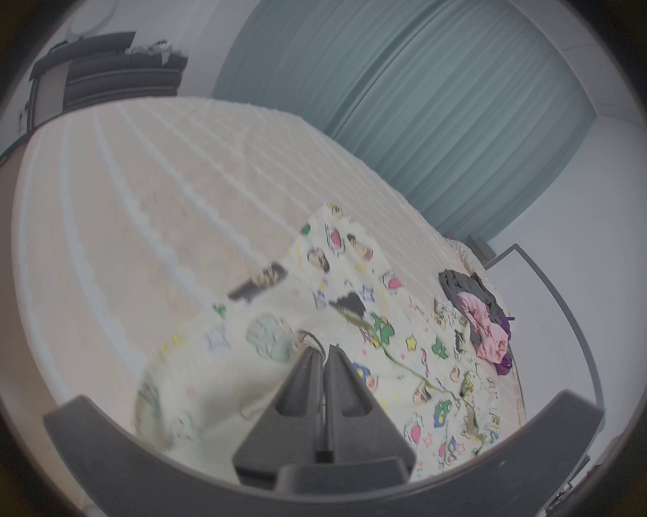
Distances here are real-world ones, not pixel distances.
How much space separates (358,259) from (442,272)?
422 mm

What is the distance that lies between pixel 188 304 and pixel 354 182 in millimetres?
624

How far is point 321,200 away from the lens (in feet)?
1.199

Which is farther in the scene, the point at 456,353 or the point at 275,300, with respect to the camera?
the point at 456,353

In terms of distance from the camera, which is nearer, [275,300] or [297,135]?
[275,300]

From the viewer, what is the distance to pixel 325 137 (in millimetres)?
951

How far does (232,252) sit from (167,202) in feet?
0.352

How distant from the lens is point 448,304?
0.400 m

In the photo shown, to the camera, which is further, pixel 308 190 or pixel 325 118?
pixel 325 118

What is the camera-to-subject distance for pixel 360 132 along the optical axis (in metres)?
1.222

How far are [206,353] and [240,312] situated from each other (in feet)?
0.146

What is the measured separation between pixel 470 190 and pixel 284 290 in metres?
1.737

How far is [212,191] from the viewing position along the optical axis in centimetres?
21.1

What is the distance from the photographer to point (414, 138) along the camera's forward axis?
111.7cm

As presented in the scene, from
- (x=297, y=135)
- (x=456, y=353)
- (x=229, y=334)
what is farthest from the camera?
(x=297, y=135)

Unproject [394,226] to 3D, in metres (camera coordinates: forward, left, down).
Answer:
(0.557, -0.240, -0.109)

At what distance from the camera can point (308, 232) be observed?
26.2cm

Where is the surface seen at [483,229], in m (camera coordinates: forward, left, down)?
(1.331, -1.585, -0.285)

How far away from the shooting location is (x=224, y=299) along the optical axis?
0.142 m

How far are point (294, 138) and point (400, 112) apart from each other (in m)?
1.074

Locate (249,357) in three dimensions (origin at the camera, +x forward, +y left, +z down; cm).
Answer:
(12.0, 5.8, 7.8)

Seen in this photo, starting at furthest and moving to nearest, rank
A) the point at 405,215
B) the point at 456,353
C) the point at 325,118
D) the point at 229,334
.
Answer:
the point at 325,118, the point at 405,215, the point at 456,353, the point at 229,334

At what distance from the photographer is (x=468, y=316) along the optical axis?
17.20 inches
